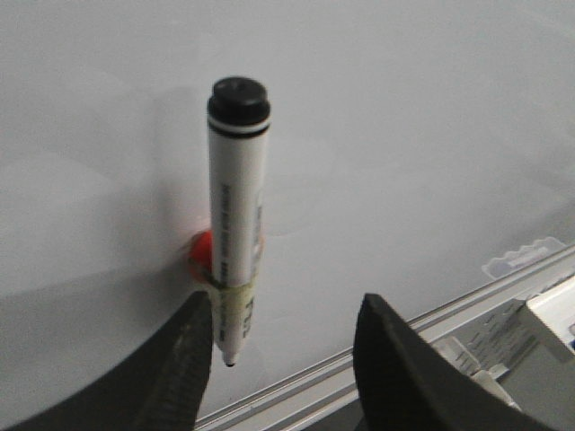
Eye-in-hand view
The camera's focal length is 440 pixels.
The pen at column 235, row 216 — depth?
(A) 13 cm
(B) 28 cm
(A) 13 cm
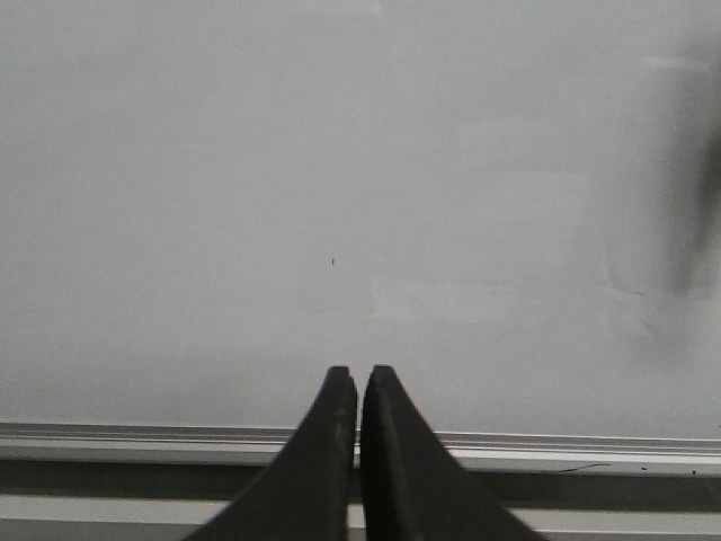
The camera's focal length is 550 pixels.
The whiteboard at column 338, row 169 — depth?
(A) 13 cm
(B) 8 cm
(C) 21 cm
(C) 21 cm
